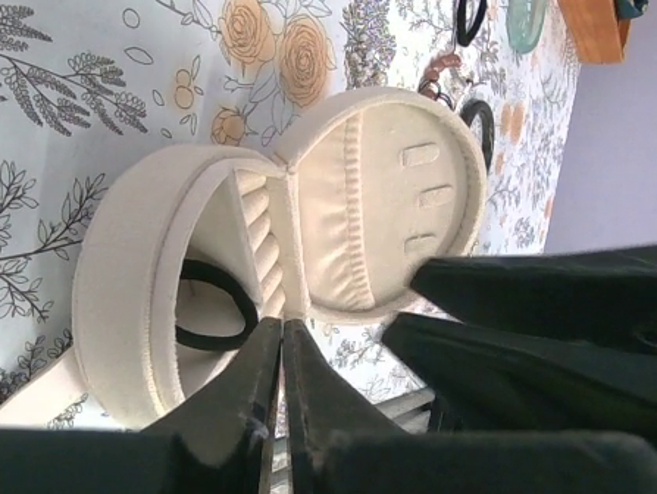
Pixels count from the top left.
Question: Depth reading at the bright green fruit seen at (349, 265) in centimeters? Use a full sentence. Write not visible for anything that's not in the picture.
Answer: not visible

